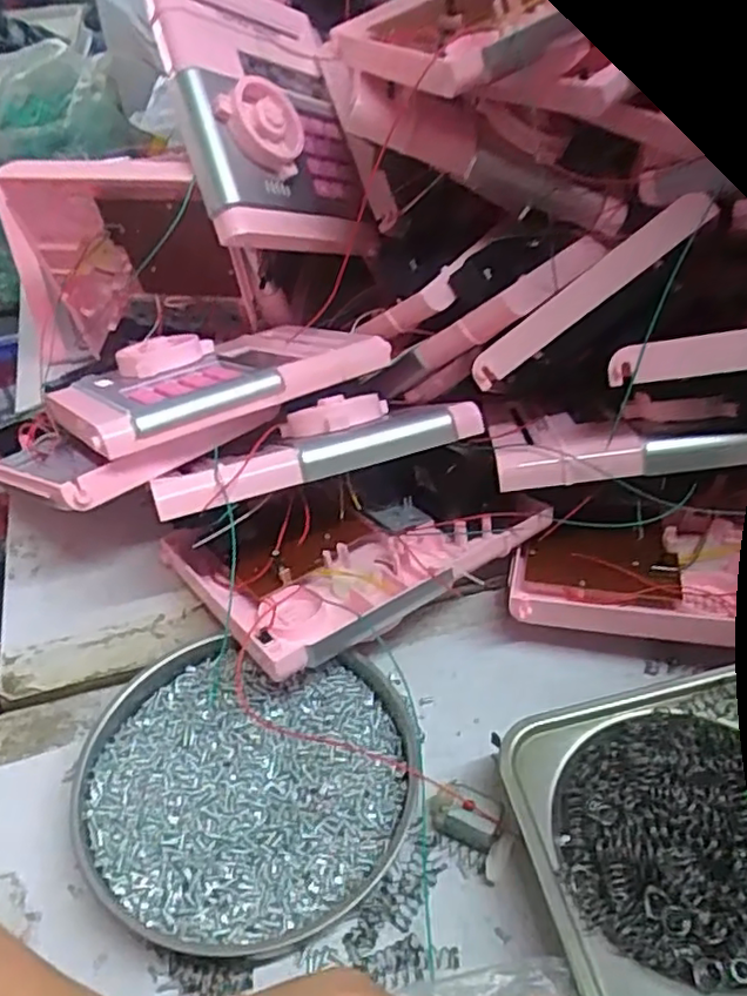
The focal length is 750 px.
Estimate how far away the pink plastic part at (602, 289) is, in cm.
35.3
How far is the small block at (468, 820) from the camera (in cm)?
30.5
